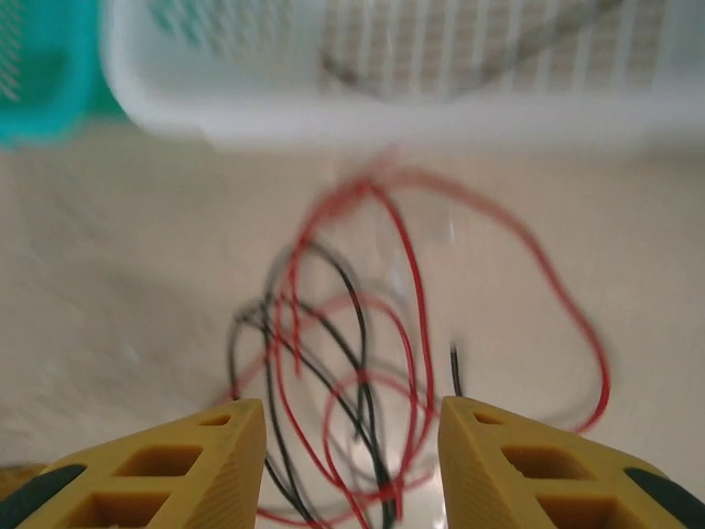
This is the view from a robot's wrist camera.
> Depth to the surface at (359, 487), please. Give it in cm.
Around 25.6 cm.
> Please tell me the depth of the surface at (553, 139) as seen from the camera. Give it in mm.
Around 210 mm.
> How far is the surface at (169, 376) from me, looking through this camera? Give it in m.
Around 0.321 m.
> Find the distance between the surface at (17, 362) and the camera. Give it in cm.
Around 40.3 cm.
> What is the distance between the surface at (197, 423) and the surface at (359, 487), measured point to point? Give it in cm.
Around 20.8 cm.
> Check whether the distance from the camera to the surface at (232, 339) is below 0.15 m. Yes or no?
No.
